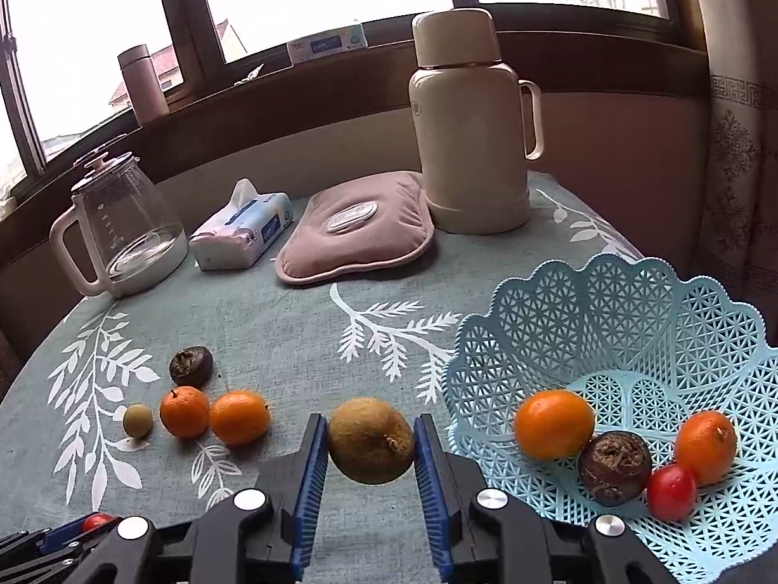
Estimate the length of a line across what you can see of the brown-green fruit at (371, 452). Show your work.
True span ≈ 2.7 cm
Edge pixels: (368, 397), (374, 485)
Span in the image = sqrt((374 - 368)^2 + (485 - 397)^2) = 88 px
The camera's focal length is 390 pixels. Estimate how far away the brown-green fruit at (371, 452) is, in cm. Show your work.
Distance = focal length * true span / span in the image = 390 * 2.7 / 88 = 12.0 cm
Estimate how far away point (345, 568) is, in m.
0.17
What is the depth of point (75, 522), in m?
0.18
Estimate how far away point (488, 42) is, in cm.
29.8
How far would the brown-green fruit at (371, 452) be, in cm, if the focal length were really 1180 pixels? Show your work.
Distance = focal length * true span / span in the image = 1180 * 2.7 / 88 = 36.2 cm
